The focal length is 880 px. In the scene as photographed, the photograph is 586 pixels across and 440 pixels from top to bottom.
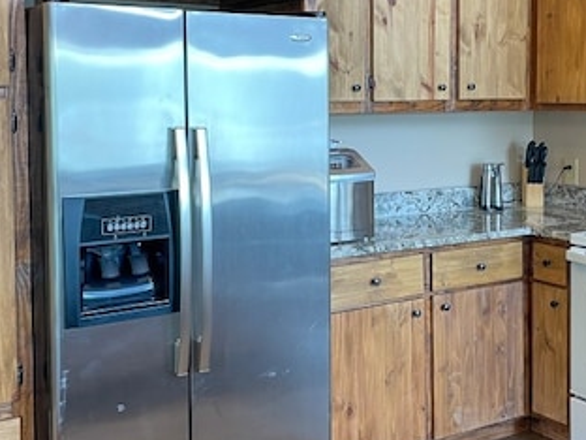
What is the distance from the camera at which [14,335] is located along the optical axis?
102 inches

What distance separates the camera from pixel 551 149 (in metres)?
4.29

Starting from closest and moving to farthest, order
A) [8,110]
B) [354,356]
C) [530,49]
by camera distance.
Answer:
[8,110]
[354,356]
[530,49]

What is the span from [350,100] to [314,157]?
0.73 m

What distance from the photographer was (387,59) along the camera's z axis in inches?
138

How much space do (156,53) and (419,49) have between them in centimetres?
144

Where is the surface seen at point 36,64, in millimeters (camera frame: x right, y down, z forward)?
(-713, -435, 2504)

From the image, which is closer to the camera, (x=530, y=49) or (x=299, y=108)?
(x=299, y=108)

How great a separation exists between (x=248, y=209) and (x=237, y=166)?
14 cm

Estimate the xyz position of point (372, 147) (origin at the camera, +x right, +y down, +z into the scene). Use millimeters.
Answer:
(356, -322, 3879)

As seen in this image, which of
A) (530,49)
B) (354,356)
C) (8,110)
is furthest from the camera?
(530,49)

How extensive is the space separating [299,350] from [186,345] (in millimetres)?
398

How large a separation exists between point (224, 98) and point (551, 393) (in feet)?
6.32

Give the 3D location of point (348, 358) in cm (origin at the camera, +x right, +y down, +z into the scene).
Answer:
(20, 50, 323)

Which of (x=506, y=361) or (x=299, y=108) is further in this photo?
(x=506, y=361)

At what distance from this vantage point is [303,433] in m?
2.90

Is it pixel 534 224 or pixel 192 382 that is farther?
pixel 534 224

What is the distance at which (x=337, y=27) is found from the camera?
3385mm

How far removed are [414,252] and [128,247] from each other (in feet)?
3.89

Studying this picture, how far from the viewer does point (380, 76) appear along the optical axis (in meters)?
3.50

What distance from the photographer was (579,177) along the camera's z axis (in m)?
4.15

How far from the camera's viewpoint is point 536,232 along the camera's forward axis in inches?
141

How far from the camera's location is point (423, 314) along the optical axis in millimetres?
3381
